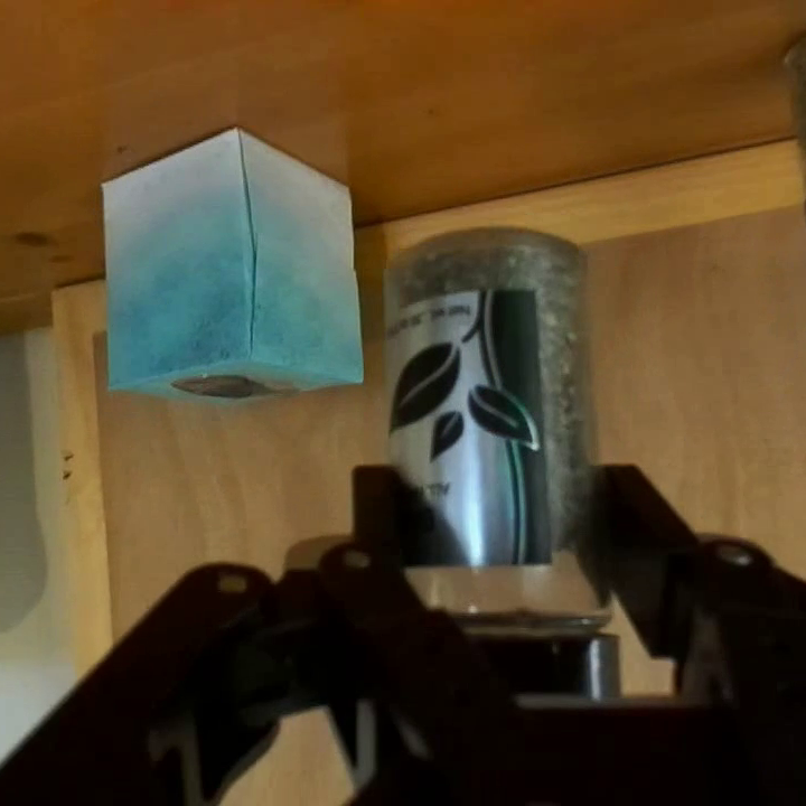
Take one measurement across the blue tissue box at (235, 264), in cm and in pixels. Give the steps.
Actual span ~ 15.1 cm
Edges: (105, 268), (353, 261)
Span in the image = sqrt((353 - 105)**2 + (268 - 261)**2) = 248 px
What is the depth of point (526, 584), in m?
0.14
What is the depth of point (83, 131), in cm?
42.9
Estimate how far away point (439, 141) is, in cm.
47.1
